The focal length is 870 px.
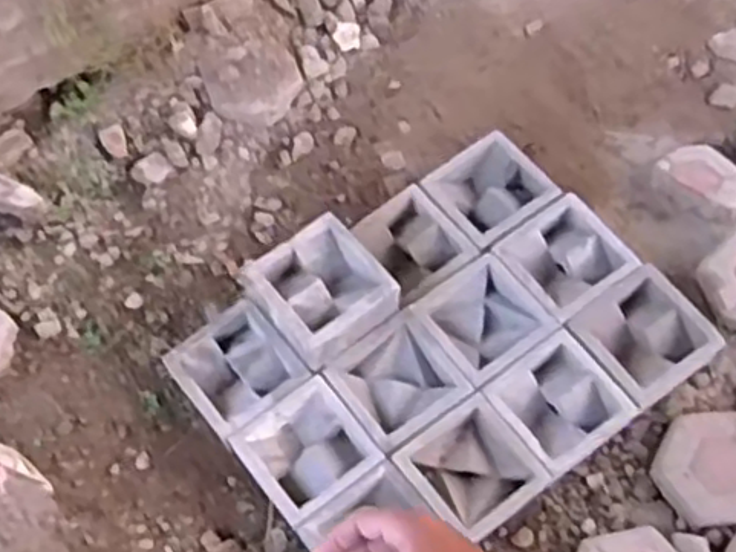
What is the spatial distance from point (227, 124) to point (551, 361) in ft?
2.774

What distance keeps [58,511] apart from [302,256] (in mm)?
636

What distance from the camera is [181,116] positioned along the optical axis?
187.6 centimetres

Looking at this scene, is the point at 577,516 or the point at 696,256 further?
the point at 696,256

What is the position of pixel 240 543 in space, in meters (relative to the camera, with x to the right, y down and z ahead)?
(-0.229, 0.483, 1.526)

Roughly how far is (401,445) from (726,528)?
590 millimetres

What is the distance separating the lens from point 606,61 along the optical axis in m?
1.996

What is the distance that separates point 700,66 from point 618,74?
177mm

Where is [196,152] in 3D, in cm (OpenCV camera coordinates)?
(-36.5, -25.9, 186.2)

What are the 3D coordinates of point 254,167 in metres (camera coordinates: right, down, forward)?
(-0.243, -0.228, 1.875)

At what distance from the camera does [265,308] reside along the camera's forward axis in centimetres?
157.9

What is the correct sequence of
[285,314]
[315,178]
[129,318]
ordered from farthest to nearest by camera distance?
[315,178] > [129,318] > [285,314]

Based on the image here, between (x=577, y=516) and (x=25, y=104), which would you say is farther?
(x=25, y=104)

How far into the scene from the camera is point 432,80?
6.504 ft

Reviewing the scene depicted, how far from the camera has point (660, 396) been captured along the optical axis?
1599 mm

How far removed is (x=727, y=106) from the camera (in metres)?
1.953

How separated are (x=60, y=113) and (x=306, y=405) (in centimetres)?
83.6

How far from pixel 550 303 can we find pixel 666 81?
2.179 ft

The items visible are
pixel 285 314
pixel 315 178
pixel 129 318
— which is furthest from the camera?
pixel 315 178

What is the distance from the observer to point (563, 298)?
1.661 metres

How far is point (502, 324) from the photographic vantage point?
5.405ft

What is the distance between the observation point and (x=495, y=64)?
2.011 m
